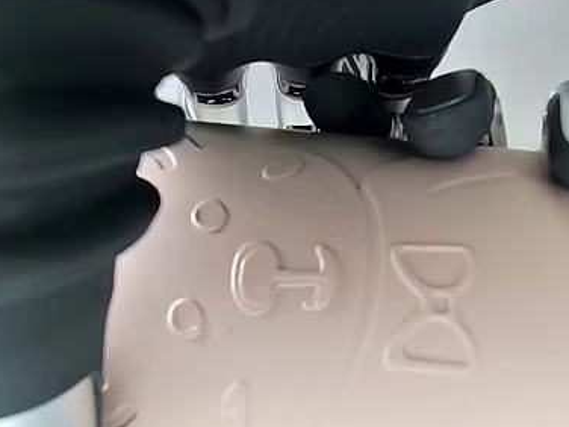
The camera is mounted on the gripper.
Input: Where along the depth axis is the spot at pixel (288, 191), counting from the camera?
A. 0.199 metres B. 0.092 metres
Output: B.
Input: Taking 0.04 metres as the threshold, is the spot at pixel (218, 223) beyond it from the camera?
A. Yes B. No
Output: A.
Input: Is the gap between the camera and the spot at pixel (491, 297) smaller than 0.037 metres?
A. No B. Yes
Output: A.
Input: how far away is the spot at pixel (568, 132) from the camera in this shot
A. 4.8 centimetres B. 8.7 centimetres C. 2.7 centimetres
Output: B.
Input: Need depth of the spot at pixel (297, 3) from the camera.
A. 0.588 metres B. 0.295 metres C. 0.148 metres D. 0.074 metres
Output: D.
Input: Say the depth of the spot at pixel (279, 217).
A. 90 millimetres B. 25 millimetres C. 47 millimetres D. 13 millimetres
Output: A.
